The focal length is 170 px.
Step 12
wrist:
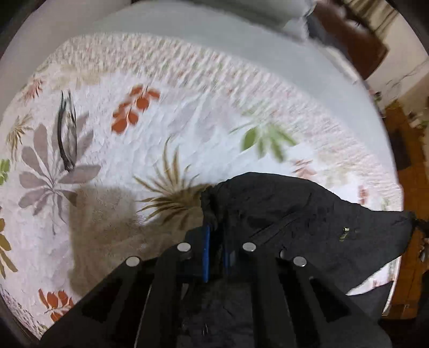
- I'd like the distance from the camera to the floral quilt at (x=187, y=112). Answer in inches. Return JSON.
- {"answer_in": 9.6}
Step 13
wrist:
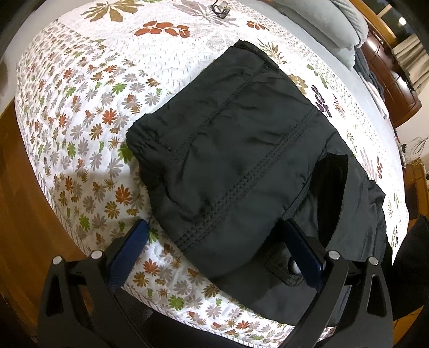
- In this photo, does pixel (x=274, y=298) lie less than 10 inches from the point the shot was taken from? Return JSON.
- {"answer": true}
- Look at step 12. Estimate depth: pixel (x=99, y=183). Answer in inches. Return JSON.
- {"answer_in": 6.7}
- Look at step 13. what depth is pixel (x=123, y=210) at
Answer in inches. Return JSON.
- {"answer_in": 4.5}
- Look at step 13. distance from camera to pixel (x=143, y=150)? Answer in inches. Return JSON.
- {"answer_in": 3.5}
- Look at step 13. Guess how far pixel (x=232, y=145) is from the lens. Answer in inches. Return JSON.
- {"answer_in": 4.1}
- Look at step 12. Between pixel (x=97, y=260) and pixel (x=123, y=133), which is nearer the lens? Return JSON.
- {"answer": "pixel (x=97, y=260)"}
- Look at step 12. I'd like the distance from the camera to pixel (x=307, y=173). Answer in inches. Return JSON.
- {"answer_in": 12.0}
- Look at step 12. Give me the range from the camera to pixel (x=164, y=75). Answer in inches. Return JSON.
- {"answer_in": 9.9}
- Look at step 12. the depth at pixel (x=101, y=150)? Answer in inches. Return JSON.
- {"answer_in": 7.1}
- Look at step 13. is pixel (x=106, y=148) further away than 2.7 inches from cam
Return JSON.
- {"answer": true}
